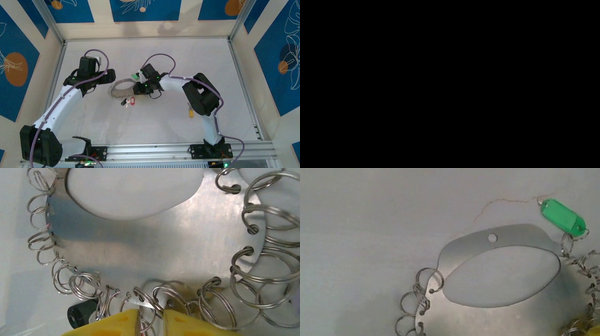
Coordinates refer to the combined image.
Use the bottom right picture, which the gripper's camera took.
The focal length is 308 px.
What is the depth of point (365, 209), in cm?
26.9
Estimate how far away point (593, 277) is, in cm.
29.2
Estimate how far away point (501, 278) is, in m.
0.275
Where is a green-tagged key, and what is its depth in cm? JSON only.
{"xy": [563, 216], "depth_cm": 29.6}
